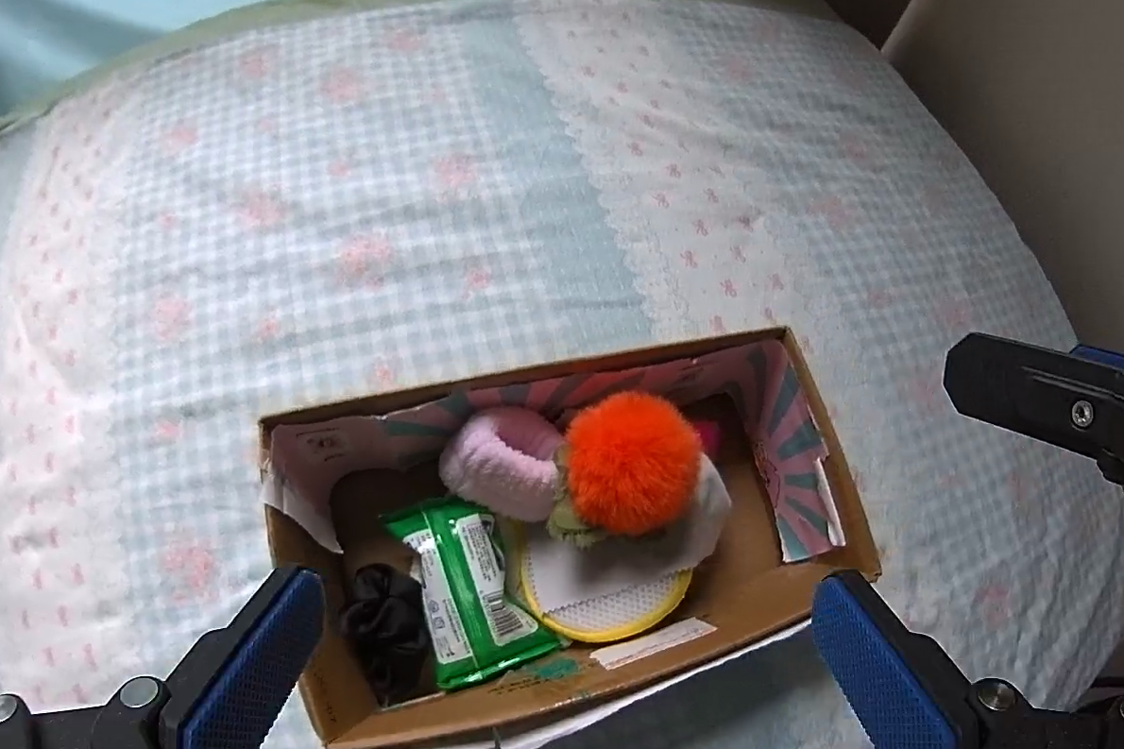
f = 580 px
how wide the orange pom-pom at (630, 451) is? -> Roughly 0.068 metres.
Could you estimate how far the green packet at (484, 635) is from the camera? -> 0.307 metres, roughly.
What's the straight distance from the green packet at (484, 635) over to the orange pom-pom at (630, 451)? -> That's roughly 0.135 metres.
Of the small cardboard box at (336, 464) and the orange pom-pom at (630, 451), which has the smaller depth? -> The orange pom-pom.
